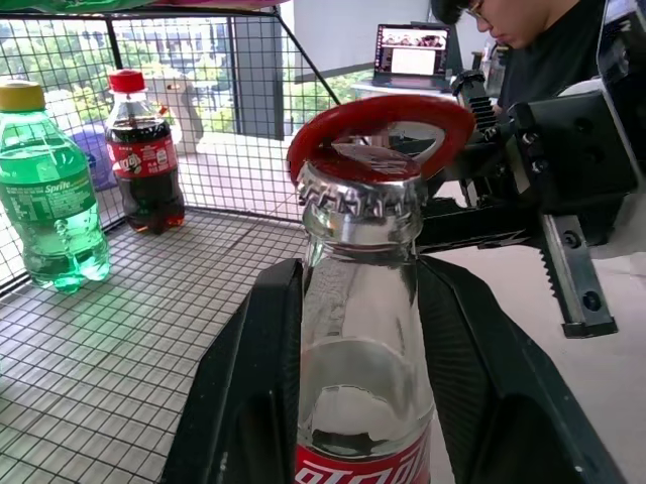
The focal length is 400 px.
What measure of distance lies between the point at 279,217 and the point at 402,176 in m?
0.362

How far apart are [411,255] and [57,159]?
0.288 metres

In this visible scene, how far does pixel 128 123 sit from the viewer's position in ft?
1.176

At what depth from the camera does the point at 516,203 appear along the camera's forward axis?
0.467 ft

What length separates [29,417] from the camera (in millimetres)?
227

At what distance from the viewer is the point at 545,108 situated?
134mm

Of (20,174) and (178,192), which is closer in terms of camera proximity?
(20,174)

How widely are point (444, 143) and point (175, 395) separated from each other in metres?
0.223

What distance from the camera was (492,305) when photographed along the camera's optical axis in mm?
76

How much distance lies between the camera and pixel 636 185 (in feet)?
0.419

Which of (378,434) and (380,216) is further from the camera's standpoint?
(378,434)

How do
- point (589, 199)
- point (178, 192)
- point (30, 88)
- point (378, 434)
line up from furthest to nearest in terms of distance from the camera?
1. point (178, 192)
2. point (30, 88)
3. point (589, 199)
4. point (378, 434)

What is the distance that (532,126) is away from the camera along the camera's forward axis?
0.132 metres

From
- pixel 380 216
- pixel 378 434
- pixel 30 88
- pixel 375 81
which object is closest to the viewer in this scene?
pixel 380 216

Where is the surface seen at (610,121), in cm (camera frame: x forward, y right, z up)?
(13.0, 9.5, 4.1)

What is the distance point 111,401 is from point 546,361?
247 millimetres

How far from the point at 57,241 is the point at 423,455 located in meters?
0.300

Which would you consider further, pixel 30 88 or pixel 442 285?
pixel 30 88

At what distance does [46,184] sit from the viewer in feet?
0.910

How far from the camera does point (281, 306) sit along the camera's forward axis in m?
0.079

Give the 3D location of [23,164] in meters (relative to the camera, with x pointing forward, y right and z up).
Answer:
(0.272, -0.205, 0.056)

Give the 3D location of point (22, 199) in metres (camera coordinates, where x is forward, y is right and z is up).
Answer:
(0.277, -0.209, 0.032)

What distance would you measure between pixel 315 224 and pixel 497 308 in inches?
1.61
